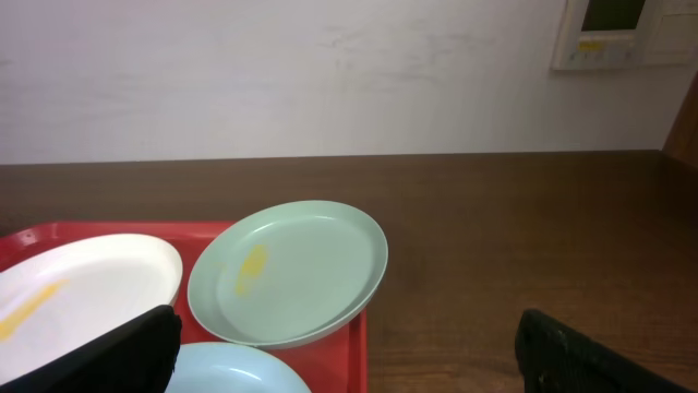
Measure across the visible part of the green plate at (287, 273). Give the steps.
Physical size ≈ 18.4 cm
Edge pixels: (191, 307), (387, 242)
Size in the image = √((387 - 191)² + (307 - 242)²) = 206 px
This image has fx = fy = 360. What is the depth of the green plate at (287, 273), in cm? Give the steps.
Distance = focal length × physical size / size in the image = 360 × 18.4 / 206 = 32.2 cm
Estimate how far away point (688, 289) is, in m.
0.333
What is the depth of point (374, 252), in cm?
34.6
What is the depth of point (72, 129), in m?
0.605
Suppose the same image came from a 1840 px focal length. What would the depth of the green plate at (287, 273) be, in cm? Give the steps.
Distance = focal length × physical size / size in the image = 1840 × 18.4 / 206 = 164.3 cm
